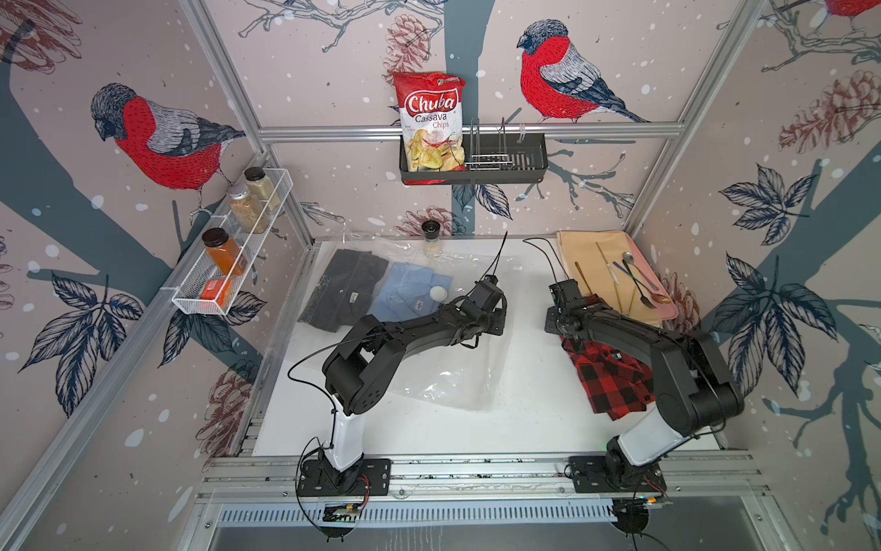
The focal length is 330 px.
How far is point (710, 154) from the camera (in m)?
0.995
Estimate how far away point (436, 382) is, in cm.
87.9
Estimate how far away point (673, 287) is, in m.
1.032
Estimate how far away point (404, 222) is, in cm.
124.6
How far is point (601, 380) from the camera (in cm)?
86.5
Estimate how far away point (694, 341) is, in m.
0.495
